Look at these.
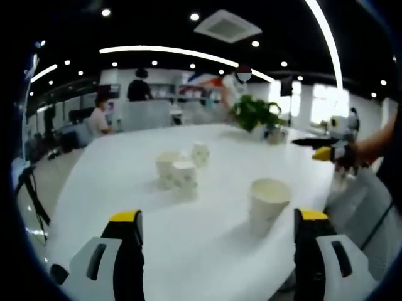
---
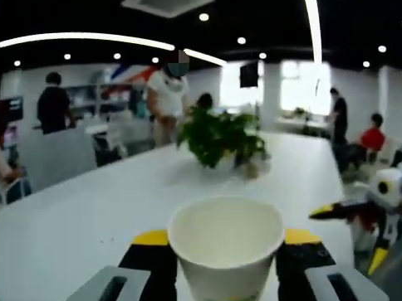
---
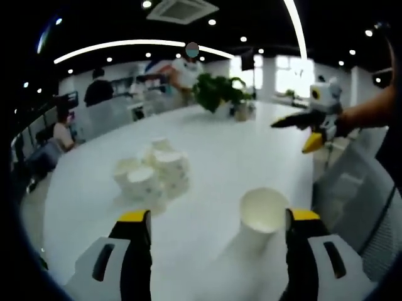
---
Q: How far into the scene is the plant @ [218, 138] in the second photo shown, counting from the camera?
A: approx. 67.7 cm
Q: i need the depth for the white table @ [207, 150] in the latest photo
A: approx. 46.7 cm
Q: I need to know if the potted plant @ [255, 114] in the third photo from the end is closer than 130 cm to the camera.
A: yes
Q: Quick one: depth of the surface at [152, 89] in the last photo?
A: approx. 437.9 cm
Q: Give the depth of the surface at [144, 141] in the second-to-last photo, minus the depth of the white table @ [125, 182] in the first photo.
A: 247.0 cm
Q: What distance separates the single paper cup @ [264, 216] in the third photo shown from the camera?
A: approx. 14.5 cm
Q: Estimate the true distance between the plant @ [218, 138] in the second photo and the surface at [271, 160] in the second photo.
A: approx. 47.2 cm
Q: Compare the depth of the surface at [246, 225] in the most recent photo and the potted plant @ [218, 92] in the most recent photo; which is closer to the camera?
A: the surface at [246, 225] in the most recent photo
